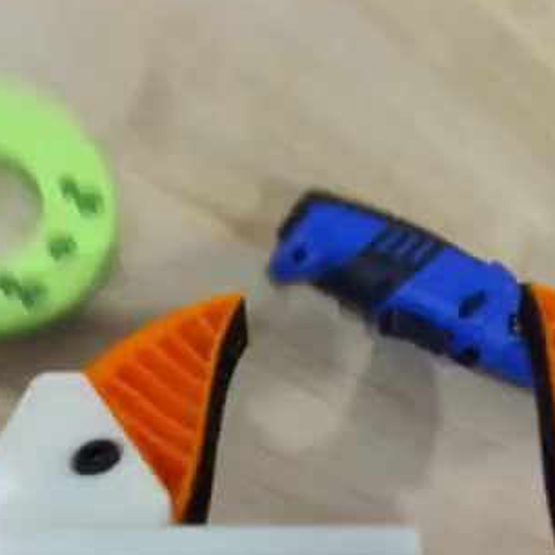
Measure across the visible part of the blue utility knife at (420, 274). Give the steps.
Actual size ≈ 4.8 cm
Endpoints: (395, 335), (436, 236)
Apparent size = √((436 − 395)² + (335 − 236)²) = 107 px
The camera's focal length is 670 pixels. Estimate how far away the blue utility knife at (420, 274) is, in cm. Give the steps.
Distance = focal length × actual size ÷ apparent size = 670 × 4.8 ÷ 107 = 30.1 cm
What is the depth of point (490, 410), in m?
0.345
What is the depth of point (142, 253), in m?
0.275
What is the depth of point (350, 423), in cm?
31.0
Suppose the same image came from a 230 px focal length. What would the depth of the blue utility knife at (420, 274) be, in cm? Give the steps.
Distance = focal length × actual size ÷ apparent size = 230 × 4.8 ÷ 107 = 10.3 cm
